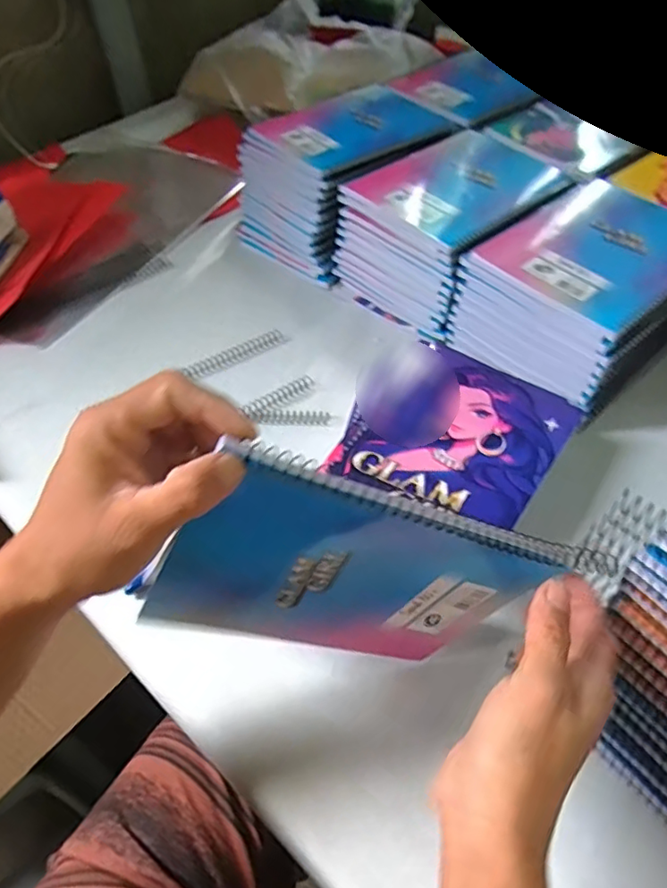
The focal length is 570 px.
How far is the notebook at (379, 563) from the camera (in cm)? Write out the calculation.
Edges: (127, 591), (579, 551)
Actual span ~ 25.3 cm
Span in the image = sqrt((579 - 127)**2 + (591 - 551)**2) = 454 px
Distance = focal length * actual span / span in the image = 570 * 25.3 / 454 = 31.8 cm
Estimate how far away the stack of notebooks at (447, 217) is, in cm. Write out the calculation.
Edges: (498, 138), (360, 298)
Actual span ~ 23.2 cm
Span in the image = sqrt((498 - 360)**2 + (298 - 138)**2) = 211 px
Distance = focal length * actual span / span in the image = 570 * 23.2 / 211 = 62.7 cm
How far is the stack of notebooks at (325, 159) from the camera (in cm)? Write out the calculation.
Edges: (387, 87), (254, 249)
Actual span ~ 26.0 cm
Span in the image = sqrt((387 - 254)**2 + (249 - 87)**2) = 210 px
Distance = focal length * actual span / span in the image = 570 * 26.0 / 210 = 70.6 cm
